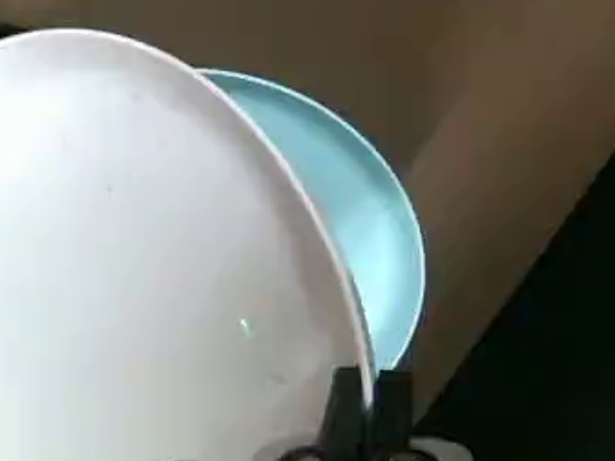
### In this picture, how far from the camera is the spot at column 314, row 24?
35.1 cm.

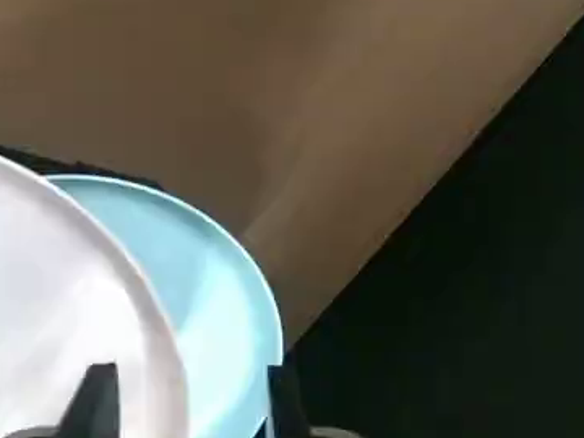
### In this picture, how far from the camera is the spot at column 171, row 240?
28.3 cm.

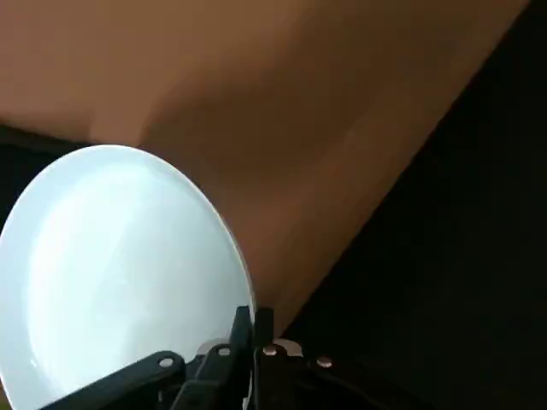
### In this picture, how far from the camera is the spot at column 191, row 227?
16.5 cm.

